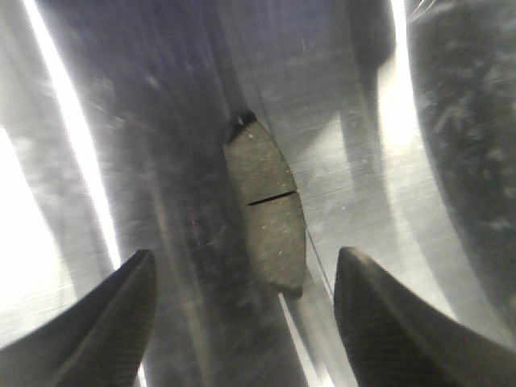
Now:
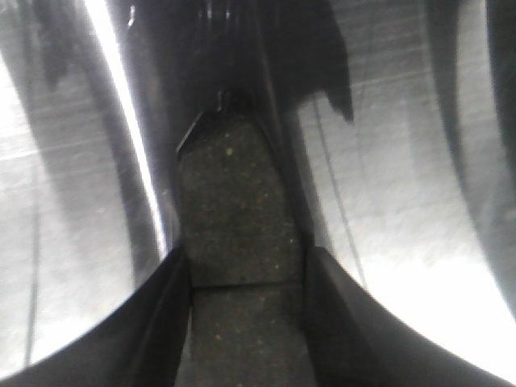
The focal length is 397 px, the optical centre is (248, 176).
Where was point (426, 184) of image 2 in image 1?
[358, 152]
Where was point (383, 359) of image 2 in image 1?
on the gripper
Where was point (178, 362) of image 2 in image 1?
on the gripper
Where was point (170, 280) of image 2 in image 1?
on the gripper
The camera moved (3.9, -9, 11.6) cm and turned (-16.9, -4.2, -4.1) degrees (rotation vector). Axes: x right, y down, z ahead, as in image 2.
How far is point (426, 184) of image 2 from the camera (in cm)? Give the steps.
Same point in image 1: (358, 152)
Lens distortion: small
Without the rotation = (358, 152) rotated by (16.9, 4.2, 4.1) degrees = (404, 37)
Shift in y = 37 - 184 = -147 px
Pixels from centre = 37 - 176 = -139 px
Depth = (focal length * move down - pixels from centre * move ahead) / shift = (397 * (-9) - (-139) * 11.6) / (-147) = (-3573 - (-1612.4)) / (-147) = -1960.6 / (-147) = 13.3 cm
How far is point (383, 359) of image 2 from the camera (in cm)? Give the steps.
Same point in image 1: it moves with the camera, so can't triangulate
Estimated depth: about 6.7 cm
